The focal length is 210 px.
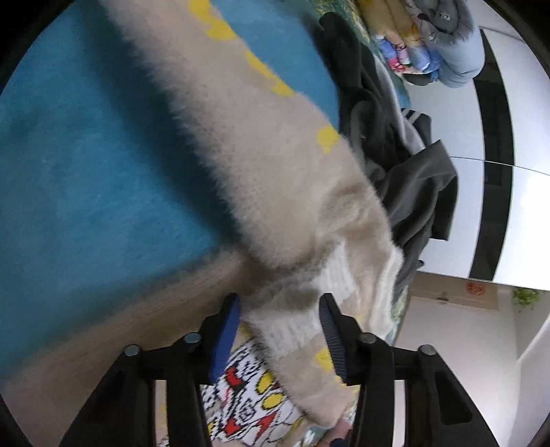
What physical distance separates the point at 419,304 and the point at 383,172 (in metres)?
3.15

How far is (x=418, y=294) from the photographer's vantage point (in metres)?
2.61

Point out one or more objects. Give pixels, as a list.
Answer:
- blue cloth (85, 155)

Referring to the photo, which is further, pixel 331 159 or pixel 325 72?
pixel 325 72

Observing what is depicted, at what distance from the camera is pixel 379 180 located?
22.7 centimetres

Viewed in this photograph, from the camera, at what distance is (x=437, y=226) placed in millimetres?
309

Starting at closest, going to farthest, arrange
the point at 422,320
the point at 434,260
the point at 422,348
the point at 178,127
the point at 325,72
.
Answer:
the point at 422,348 < the point at 178,127 < the point at 325,72 < the point at 434,260 < the point at 422,320

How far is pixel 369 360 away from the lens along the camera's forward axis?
0.206 ft

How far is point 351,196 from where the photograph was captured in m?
0.17

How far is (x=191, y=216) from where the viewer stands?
4.03 inches

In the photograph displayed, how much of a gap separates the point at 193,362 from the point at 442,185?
0.37 meters

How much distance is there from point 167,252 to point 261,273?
0.06m

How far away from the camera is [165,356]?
65 mm

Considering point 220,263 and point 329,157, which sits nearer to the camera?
point 220,263

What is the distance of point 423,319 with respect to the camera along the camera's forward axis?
2260 millimetres

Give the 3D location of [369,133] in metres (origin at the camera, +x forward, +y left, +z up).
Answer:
(0.225, -0.116, 0.138)

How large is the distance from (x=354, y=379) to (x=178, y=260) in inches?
3.79

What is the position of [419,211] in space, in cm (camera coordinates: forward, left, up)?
(25.7, -20.7, 4.4)
